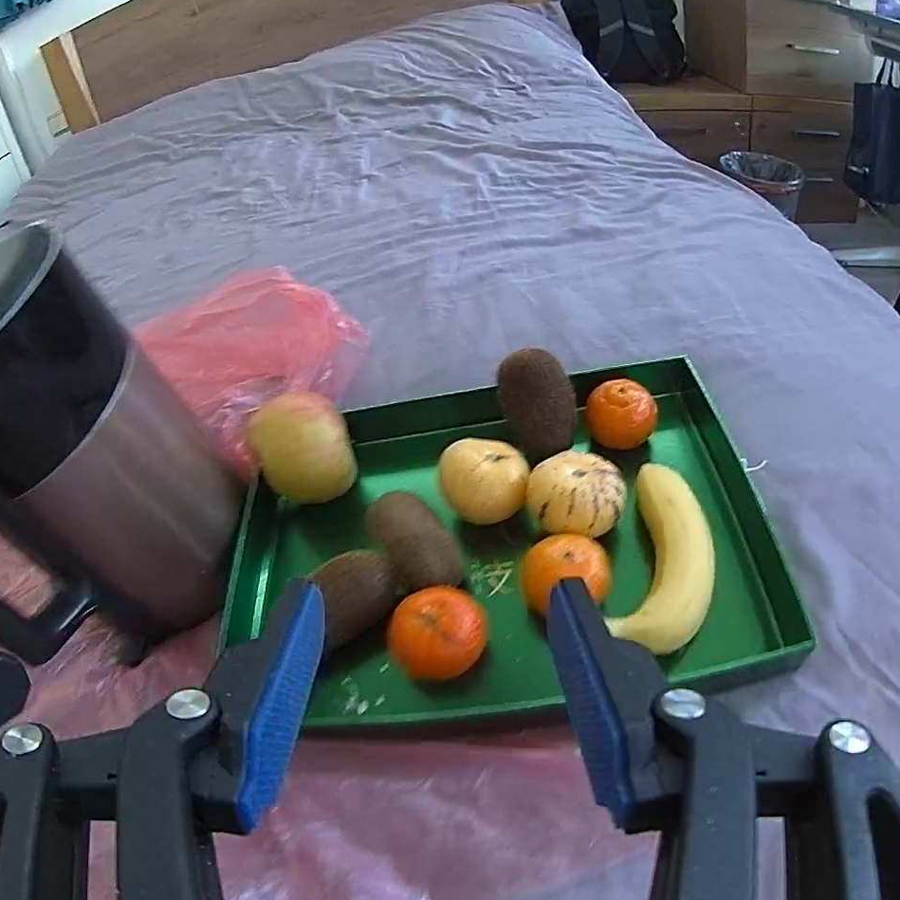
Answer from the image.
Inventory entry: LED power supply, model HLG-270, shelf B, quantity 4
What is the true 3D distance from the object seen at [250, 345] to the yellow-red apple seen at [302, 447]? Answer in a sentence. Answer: Measured point to point, the object seen at [250, 345] and the yellow-red apple seen at [302, 447] are 17.8 centimeters apart.
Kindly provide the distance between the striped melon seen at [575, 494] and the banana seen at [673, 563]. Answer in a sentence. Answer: The distance separating the striped melon seen at [575, 494] and the banana seen at [673, 563] is roughly 6.3 centimeters.
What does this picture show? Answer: It shows a gripper in front of a green tray of fruit resting on a bed.
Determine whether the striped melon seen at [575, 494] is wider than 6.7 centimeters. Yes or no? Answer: no
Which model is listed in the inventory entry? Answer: The listed model is HLG-270.
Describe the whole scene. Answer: A green tray of assorted fruit sits on a bed with a greyish-purple sheet, with pink plastic beneath and behind it and a large dark metallic container to its left. Two gripper jaws with blue pads reach in from the bottom of the view. In the background are a wooden headboard, wooden drawers, a backpack and a waste bin.
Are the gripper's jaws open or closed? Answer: Open
